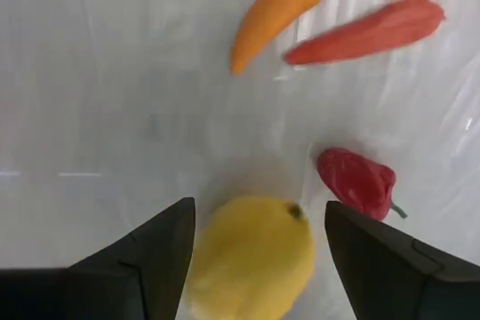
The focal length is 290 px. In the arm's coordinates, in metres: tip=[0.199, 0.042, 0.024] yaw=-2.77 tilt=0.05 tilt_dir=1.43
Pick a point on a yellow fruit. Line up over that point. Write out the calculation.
Yellow fruit: pixel (255, 258)
Spot straight below the gripper: (263, 191)
Error right in the image ≈ -0.003 m
Error up in the image ≈ -0.016 m
Image right, in the arm's axes = (cos(yaw), sin(yaw)) = (cos(-2.77), sin(-2.77)) = (-0.932, -0.363)
Image up, in the arm's axes = (-sin(yaw), cos(yaw)) = (0.363, -0.932)
Move = error right × image right + error up × image up = -0.003 × (-0.932, -0.363) + (-0.016) × (0.363, -0.932) = (-0.003, 0.016) m
Goal = tip + move = (0.199, 0.042) + (-0.003, 0.016) = (0.196, 0.058) m
Distance to move = √((-0.003)² + 0.016²) = 0.016 m
Lined up before moving (within 0.02 m)? 0.016 < 0.02, so yes
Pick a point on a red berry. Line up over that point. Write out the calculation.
Red berry: pixel (360, 182)
Spot straight below the gripper: (263, 191)
Error right in the image ≈ 0.040 m
Error up in the image ≈ 0.006 m
Image right, in the arm's axes = (cos(yaw), sin(yaw)) = (cos(-2.77), sin(-2.77)) = (-0.932, -0.363)
Image up, in the arm's axes = (-sin(yaw), cos(yaw)) = (0.363, -0.932)
Move = error right × image right + error up × image up = 0.040 × (-0.932, -0.363) + 0.006 × (0.363, -0.932) = (-0.035, -0.020) m
Goal = tip + move = (0.199, 0.042) + (-0.035, -0.020) = (0.164, 0.022) m
Distance to move = √((-0.035)² + (-0.020)²) = 0.040 m
Lined up before moving (within 0.02 m)? 0.040 ≥ 0.02, so no
